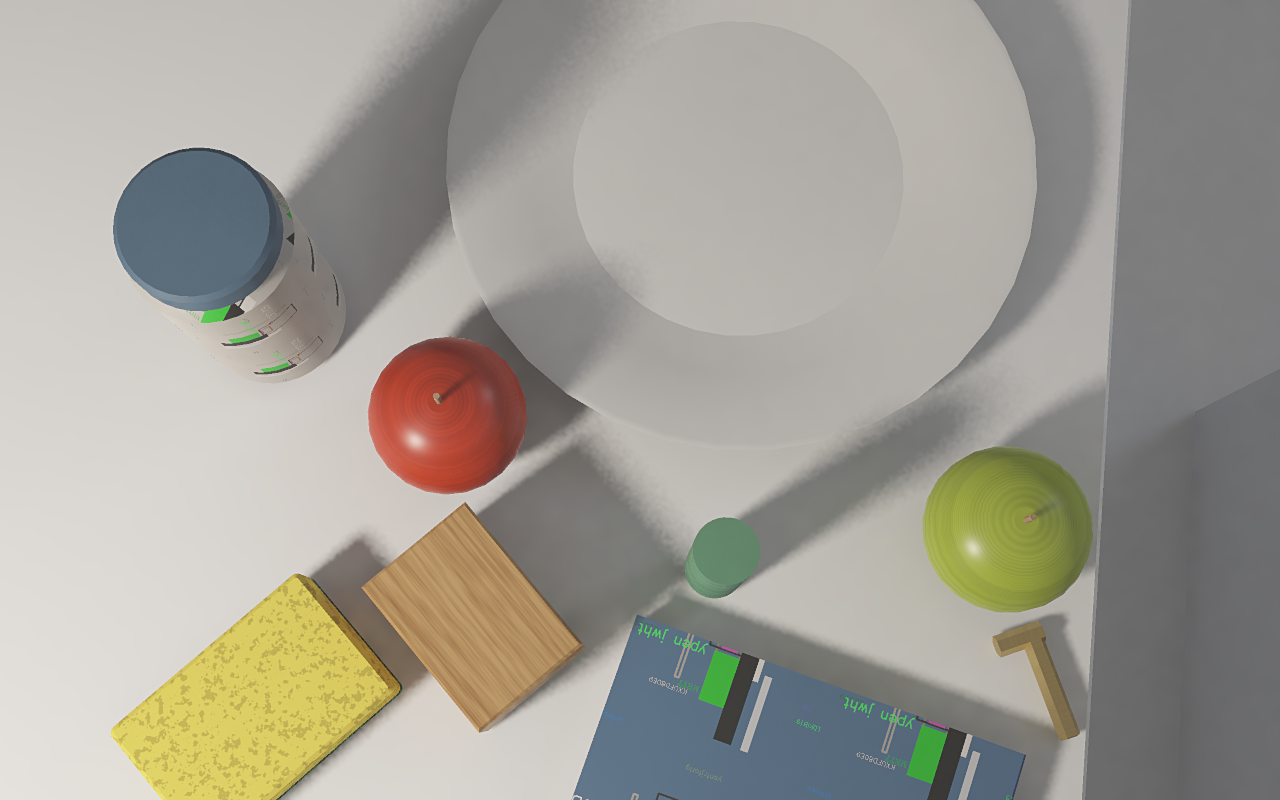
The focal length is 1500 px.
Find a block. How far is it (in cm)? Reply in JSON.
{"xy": [473, 618], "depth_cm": 59.4}
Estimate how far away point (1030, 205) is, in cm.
65.2
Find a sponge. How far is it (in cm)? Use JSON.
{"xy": [259, 702], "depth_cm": 60.3}
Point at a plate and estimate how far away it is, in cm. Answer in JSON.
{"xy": [742, 204], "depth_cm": 67.2}
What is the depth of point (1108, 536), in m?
1.533
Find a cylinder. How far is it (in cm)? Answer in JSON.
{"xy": [722, 557], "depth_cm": 56.8}
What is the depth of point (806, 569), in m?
0.644
